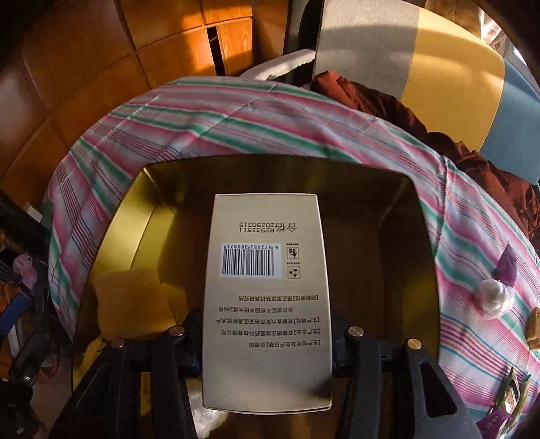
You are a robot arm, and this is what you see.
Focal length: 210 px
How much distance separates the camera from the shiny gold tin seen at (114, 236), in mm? 164 mm
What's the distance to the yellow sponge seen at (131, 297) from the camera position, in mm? 131 mm
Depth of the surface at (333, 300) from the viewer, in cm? 16.0 cm
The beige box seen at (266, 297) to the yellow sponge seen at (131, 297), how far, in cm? 11.9 cm
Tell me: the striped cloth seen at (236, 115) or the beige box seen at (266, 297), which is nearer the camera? the beige box
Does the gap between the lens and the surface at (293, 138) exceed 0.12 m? yep
